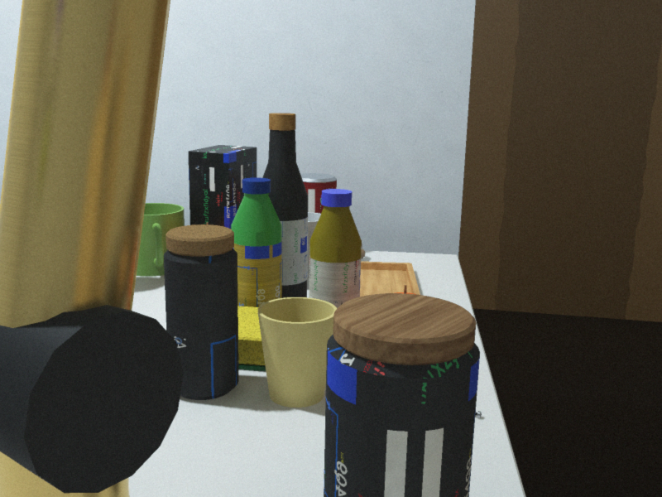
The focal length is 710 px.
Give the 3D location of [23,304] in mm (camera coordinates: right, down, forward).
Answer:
(-130, 24, 301)

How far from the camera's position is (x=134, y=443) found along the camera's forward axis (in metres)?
0.32

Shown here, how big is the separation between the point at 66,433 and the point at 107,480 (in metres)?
0.04

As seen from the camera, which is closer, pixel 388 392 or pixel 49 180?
pixel 49 180

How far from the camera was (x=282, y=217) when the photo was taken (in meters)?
0.80

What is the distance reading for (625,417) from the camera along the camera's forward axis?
233.5cm

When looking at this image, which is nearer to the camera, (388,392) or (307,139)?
(388,392)

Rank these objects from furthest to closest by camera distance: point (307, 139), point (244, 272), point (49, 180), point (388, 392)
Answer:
point (307, 139)
point (244, 272)
point (388, 392)
point (49, 180)

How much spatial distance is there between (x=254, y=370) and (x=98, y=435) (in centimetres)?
37.9

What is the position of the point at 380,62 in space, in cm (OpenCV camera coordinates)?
(8.1, -30.4, 116.8)

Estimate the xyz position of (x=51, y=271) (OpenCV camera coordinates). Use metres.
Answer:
(-0.117, 0.010, 0.299)

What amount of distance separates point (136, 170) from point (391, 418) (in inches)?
7.23

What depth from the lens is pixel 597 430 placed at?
88.58 inches

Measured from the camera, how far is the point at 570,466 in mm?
2039

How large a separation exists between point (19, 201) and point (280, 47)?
0.93m

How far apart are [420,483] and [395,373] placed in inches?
2.57

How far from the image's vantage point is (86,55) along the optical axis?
293mm

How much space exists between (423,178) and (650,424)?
1.55 metres

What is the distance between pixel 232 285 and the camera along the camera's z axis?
0.61 metres

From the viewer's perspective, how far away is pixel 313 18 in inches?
45.75

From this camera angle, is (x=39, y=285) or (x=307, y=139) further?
(x=307, y=139)

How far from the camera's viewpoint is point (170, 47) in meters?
1.20

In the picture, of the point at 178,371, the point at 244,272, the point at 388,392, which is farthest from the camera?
the point at 244,272
